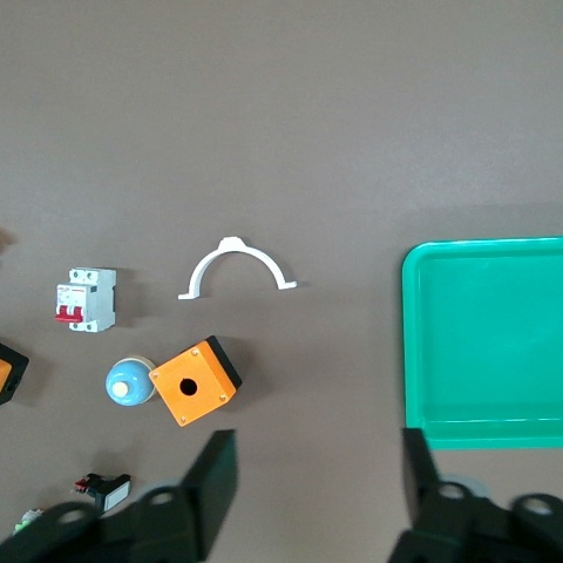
> Give the up/down error between the gripper's forward axis and the white clip, measured in the wrist camera view.
[1] down by 6.2 cm [2] up by 6.2 cm
[2]
> Is the white clip positioned to the left or right of the gripper in this frame?
[1] left [2] right
[1]
> If the gripper moves 88 cm in the direction it points, is it still short of the white clip, or not?
[1] Yes [2] No
[2]
